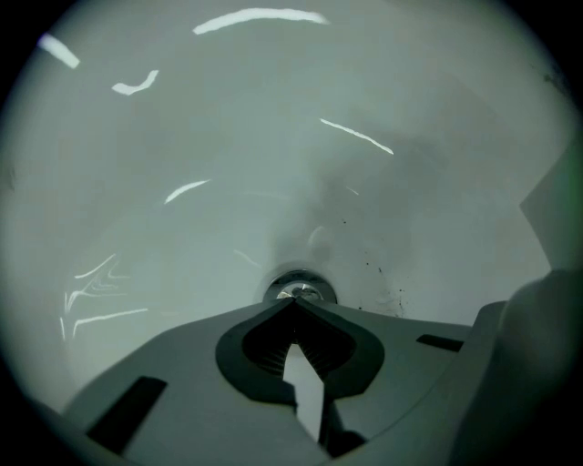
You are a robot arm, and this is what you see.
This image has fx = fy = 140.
Q1. Give me the range from the camera to the surface at x=236, y=335.
A: 10.5 cm
B: 6.0 cm
A1. B

Q2. Compute the norm of the vector from the surface at x=236, y=335 to the surface at x=257, y=315.
A: 3.9 cm
B: 2.0 cm
C: 7.7 cm
A2. B

Q3. How far from the camera would you say the surface at x=257, y=315 is?
A: 15.3 cm
B: 7.8 cm
A3. B

